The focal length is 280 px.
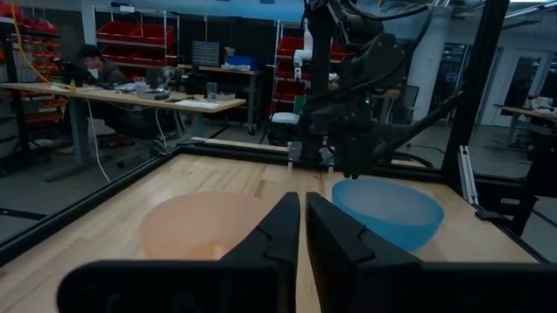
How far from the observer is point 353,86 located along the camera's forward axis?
0.451 metres

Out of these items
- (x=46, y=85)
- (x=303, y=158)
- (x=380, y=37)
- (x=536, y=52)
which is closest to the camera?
(x=380, y=37)

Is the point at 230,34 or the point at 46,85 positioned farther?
the point at 230,34

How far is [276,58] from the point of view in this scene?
4770 millimetres

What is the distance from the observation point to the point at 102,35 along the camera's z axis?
4.652 m

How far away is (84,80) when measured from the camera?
2828 millimetres

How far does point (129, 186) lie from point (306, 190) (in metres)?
0.385

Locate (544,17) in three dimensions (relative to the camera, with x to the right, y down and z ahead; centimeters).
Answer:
(424.5, -223.0, 448.8)

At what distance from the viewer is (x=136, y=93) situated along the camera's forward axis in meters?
2.567

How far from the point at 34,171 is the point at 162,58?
8.723 feet

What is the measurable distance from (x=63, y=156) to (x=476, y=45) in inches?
165.77

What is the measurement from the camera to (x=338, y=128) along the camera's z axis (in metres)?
0.480

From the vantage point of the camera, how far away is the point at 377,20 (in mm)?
481

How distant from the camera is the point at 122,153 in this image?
354.6cm

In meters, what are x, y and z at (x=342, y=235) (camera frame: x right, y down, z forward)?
(0.016, 0.020, 0.070)

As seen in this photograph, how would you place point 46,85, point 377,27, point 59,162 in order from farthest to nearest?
point 59,162 → point 46,85 → point 377,27

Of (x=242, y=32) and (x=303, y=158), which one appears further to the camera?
(x=242, y=32)

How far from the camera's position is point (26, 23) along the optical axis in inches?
120.90

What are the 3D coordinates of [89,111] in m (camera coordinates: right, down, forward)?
(-1.936, -0.463, 2.901)

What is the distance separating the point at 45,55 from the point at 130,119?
4.814ft

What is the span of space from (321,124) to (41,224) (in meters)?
0.459

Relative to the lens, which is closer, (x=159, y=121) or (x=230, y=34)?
(x=159, y=121)

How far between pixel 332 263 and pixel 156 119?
2.993 meters
